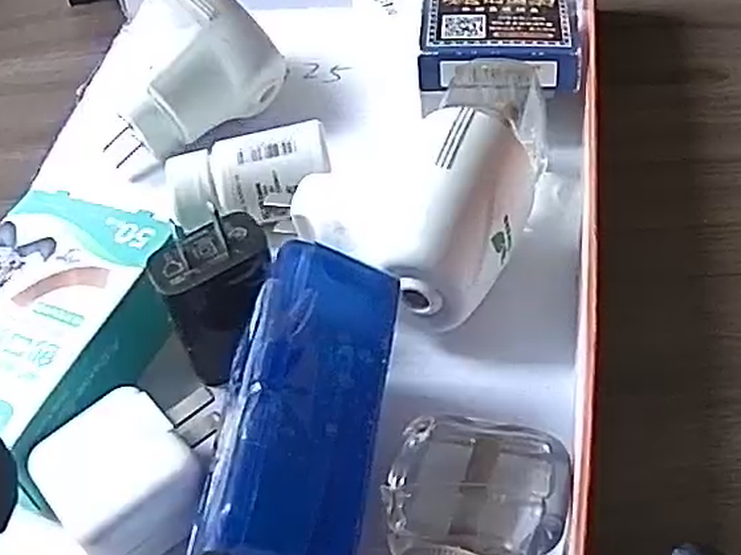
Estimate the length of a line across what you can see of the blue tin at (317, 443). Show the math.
Actual span ~ 3.7 cm
Endpoints: (224, 421), (376, 458)
Span in the image = sqrt((376 - 224)**2 + (458 - 421)**2) = 156 px
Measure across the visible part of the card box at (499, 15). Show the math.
Actual span ~ 5.8 cm
Endpoints: (422, 15), (578, 15)
Span in the image = 578 - 422 = 156 px
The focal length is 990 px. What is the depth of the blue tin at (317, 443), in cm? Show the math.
Distance = focal length * actual span / span in the image = 990 * 3.7 / 156 = 23.5 cm
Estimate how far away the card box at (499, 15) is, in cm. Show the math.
Distance = focal length * actual span / span in the image = 990 * 5.8 / 156 = 36.8 cm
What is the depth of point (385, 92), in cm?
40.2
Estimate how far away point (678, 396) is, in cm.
29.9
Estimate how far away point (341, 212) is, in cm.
29.9
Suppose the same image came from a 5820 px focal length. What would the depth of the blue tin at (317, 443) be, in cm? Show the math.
Distance = focal length * actual span / span in the image = 5820 * 3.7 / 156 = 138.0 cm
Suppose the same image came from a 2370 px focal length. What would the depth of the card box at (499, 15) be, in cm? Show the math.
Distance = focal length * actual span / span in the image = 2370 * 5.8 / 156 = 88.1 cm
